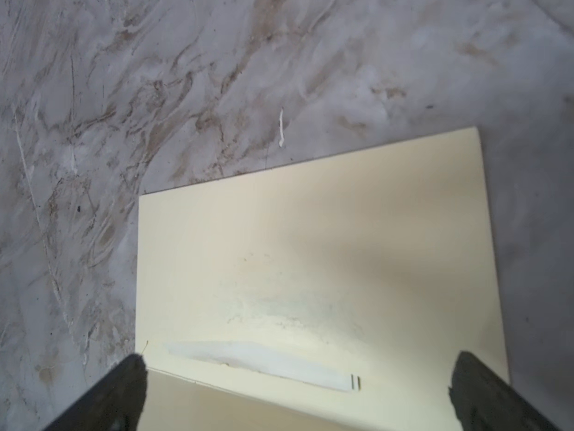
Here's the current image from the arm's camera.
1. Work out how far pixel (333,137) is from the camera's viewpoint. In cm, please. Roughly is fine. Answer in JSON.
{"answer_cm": 14}
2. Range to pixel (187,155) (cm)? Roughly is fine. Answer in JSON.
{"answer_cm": 21}
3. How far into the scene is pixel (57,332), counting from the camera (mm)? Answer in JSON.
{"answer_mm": 306}
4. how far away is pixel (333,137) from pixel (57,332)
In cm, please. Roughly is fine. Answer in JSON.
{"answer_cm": 31}
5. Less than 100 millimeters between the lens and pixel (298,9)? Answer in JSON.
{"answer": false}
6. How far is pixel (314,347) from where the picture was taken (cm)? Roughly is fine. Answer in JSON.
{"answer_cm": 15}
